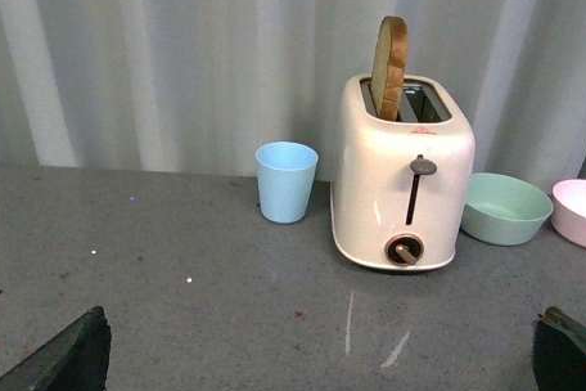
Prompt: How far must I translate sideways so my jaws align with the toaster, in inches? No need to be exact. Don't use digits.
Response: Right by five inches.

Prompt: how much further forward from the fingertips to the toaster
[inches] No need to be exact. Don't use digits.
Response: Fifteen inches.

